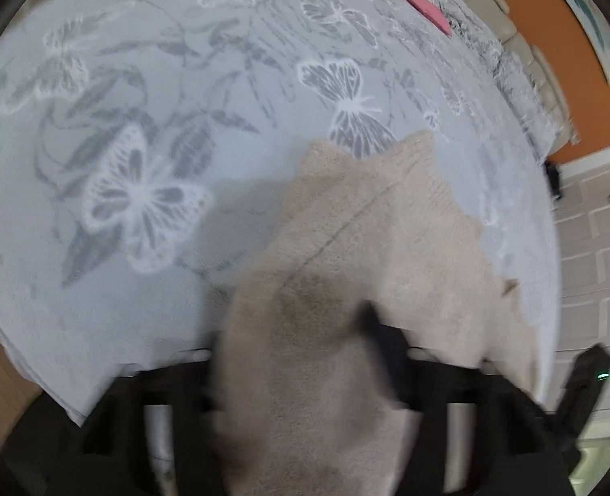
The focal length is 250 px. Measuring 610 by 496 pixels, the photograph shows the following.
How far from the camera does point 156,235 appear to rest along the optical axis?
104 mm

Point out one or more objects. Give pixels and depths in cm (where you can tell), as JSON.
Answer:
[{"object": "sweater", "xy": [370, 243]}, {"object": "grey bedspread", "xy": [147, 198], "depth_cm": 10.4}]

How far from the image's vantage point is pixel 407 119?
215 millimetres

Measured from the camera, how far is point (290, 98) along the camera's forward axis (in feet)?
0.49

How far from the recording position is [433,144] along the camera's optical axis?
230 millimetres

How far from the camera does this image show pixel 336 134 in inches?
6.45

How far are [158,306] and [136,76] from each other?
142mm

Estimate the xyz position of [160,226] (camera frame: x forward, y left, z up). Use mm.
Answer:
(106, 70, 10)

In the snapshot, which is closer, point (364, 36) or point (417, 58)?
point (364, 36)

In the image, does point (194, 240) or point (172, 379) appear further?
point (194, 240)

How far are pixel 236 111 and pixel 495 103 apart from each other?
0.94 meters

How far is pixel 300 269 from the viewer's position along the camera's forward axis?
5.13 inches

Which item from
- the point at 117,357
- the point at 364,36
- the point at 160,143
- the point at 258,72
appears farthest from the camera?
the point at 364,36

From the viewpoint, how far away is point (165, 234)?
0.11 meters

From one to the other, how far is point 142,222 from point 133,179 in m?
0.02

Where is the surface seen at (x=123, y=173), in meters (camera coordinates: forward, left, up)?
(0.098, 0.093, 0.038)

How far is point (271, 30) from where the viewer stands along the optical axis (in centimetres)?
15.5

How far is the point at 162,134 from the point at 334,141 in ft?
0.37
